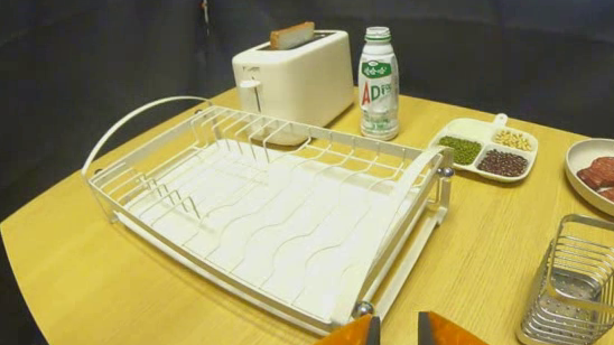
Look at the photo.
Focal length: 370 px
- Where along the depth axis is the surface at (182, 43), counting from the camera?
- 93 cm
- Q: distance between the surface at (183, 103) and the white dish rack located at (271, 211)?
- 73 cm
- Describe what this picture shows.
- A wooden table holds an empty white dish rack, a white toaster with bread in it, a white bottle, a divided dish of beans, a bowl of reddish food and a metal wire basket, with orange gripper tips at the bottom edge.
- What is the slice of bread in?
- The slice of bread is in the white toaster.
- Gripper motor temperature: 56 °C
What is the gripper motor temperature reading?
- 56 °C
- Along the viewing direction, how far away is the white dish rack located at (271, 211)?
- 42 cm
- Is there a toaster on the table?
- Yes, there is.
